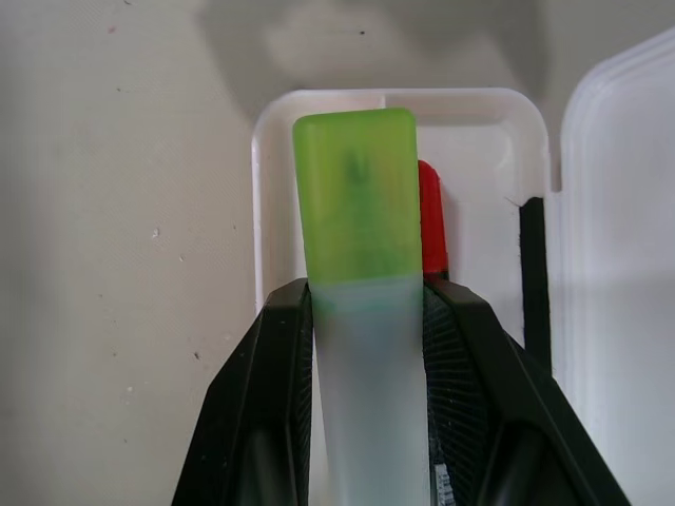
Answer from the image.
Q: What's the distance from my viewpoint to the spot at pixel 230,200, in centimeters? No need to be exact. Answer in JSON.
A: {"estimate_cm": 13}
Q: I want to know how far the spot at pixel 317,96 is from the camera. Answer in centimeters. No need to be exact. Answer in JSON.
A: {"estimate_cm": 13}
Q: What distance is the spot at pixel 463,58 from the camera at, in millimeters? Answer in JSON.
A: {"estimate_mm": 137}
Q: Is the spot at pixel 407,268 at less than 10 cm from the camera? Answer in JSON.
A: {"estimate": true}
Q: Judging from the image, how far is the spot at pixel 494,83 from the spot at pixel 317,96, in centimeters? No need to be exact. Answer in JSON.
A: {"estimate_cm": 6}
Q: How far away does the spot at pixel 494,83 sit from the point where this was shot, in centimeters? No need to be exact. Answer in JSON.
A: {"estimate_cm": 14}
